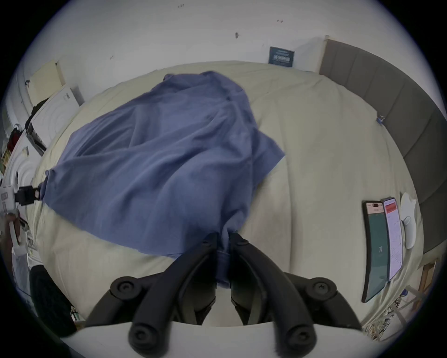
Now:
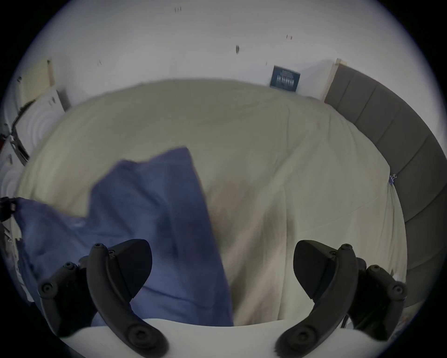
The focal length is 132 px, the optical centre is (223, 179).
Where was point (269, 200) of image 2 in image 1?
[263, 101]
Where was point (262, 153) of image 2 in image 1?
[258, 87]
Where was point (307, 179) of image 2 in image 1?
[290, 97]
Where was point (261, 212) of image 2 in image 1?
[259, 104]
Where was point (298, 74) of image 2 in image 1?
[292, 52]
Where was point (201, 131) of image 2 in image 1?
hidden
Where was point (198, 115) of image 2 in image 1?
hidden
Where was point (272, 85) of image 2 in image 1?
[270, 63]
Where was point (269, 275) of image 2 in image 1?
[270, 126]
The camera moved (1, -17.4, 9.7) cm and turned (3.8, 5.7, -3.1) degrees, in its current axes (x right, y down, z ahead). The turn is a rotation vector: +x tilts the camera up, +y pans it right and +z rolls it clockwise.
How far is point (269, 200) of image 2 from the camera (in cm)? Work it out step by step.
Same point in image 1: (263, 101)
Lens distortion: too large to triangulate
Depth ≈ 16.5 cm
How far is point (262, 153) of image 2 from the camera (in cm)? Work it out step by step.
Same point in image 1: (258, 87)
Lens distortion: too large to triangulate
Depth ≈ 21.4 cm
